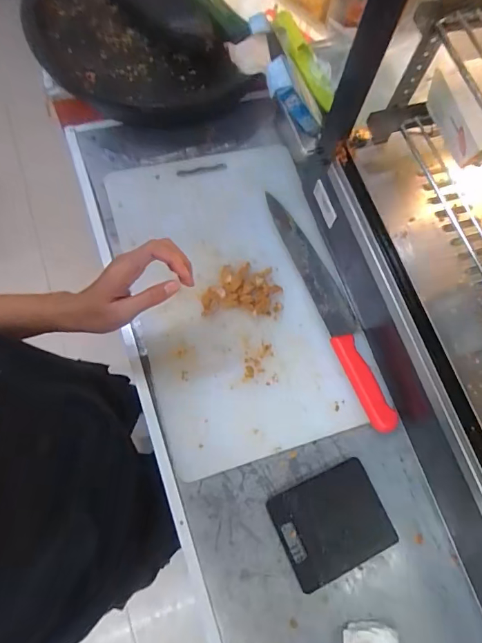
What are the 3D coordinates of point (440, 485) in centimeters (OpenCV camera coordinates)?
(25.5, 20.9, 53.1)

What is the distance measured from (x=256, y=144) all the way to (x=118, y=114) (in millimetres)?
205

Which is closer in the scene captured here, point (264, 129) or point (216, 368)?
point (216, 368)

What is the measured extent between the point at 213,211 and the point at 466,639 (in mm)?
619

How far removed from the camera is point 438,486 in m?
0.533

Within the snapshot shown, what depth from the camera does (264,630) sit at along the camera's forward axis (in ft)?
1.469

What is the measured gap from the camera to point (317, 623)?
0.449 meters

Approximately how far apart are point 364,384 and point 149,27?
1.953ft

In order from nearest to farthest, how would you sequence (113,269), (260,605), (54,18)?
(113,269), (260,605), (54,18)

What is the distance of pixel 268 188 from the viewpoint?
0.635 metres

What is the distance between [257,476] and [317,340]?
0.186 m

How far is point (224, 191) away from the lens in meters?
0.636

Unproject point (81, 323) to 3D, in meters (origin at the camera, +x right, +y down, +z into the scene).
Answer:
(-0.151, 0.002, 0.407)

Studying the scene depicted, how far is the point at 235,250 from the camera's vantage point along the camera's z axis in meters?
0.598

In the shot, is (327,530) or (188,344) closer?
(327,530)

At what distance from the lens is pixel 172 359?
533 millimetres

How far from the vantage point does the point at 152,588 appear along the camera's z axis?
0.711 m

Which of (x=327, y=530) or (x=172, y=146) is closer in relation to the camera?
(x=327, y=530)

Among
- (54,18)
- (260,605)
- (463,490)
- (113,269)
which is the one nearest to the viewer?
(113,269)

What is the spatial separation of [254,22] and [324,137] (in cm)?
15.4

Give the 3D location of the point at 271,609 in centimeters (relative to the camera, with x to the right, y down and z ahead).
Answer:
(3.3, 31.1, 45.5)

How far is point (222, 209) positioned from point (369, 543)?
0.475 m

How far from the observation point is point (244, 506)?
0.490 metres
